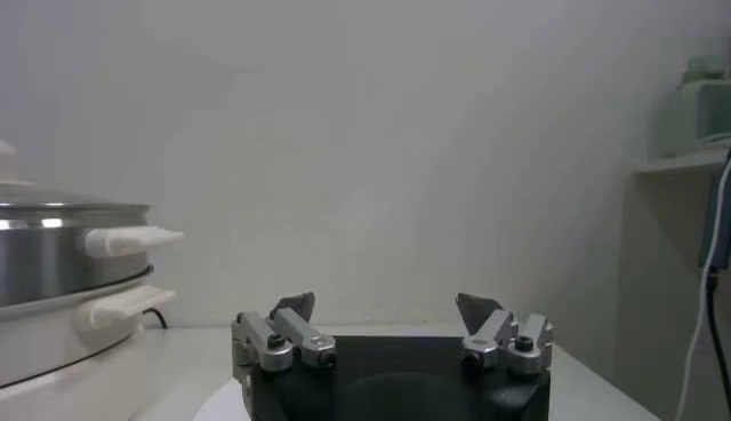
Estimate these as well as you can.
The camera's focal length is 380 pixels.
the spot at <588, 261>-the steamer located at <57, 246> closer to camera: the steamer located at <57, 246>
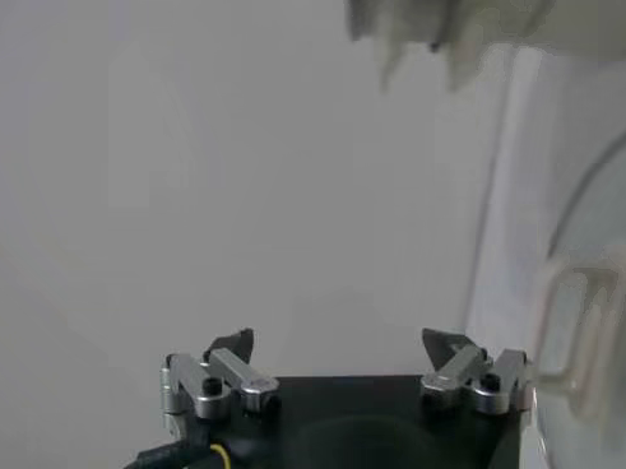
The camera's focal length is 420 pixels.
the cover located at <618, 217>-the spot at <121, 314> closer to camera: the cover located at <618, 217>
